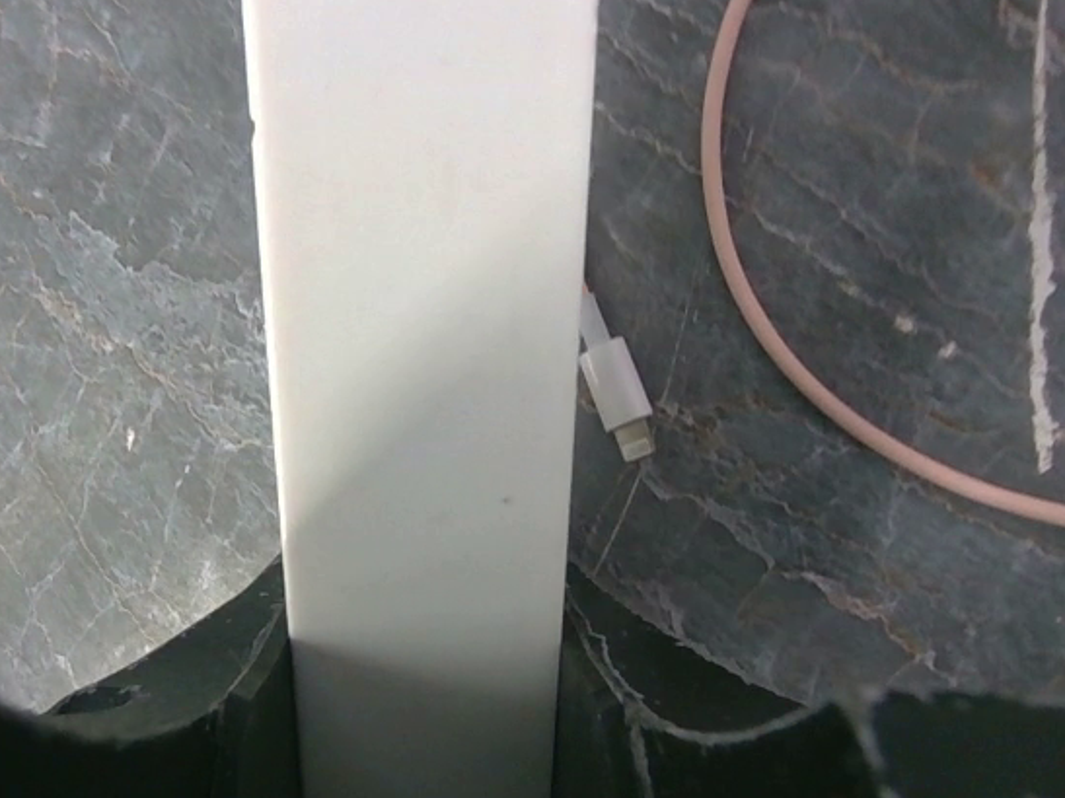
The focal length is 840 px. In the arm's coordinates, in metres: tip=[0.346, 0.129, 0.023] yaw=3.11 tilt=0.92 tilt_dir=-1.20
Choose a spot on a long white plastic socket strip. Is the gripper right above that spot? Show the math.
Long white plastic socket strip: at (415, 71)
Going straight down, the gripper lands at: (470, 525)
Offset right in the picture ≈ 0.034 m, after correcting for the viewing angle (in raw pixels, the point is left of the landing spot)
Offset up in the picture ≈ 0.054 m
Picture right, in the arm's axes = (cos(yaw), sin(yaw)) = (cos(3.11), sin(3.11)) = (-1.000, 0.032)
Picture up, in the arm's axes = (-sin(yaw), cos(yaw)) = (-0.032, -1.000)
Move = offset right × picture right + offset up × picture up = 0.034 × (-1.000, 0.032) + 0.054 × (-0.032, -1.000) = (-0.036, -0.053) m
Goal = tip + move = (0.346, 0.129) + (-0.036, -0.053) = (0.310, 0.076) m
Distance to move = √((-0.036)² + (-0.053)²) = 0.064 m
Lined up (within 0.02 m)? 0.064 ≥ 0.02, so no
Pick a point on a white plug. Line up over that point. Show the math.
White plug: at (604, 359)
Going straight down, the gripper lands at: (470, 525)
Offset right in the picture ≈ 0.028 m
Offset up in the picture ≈ 0.032 m
Picture right, in the arm's axes = (cos(yaw), sin(yaw)) = (cos(3.11), sin(3.11)) = (-1.000, 0.032)
Picture up, in the arm's axes = (-sin(yaw), cos(yaw)) = (-0.032, -1.000)
Move = offset right × picture right + offset up × picture up = 0.028 × (-1.000, 0.032) + 0.032 × (-0.032, -1.000) = (-0.029, -0.031) m
Goal = tip + move = (0.346, 0.129) + (-0.029, -0.031) = (0.317, 0.098) m
Distance to move = √((-0.029)² + (-0.031)²) = 0.042 m
Lined up before moving (within 0.02 m)? 0.042 ≥ 0.02, so no
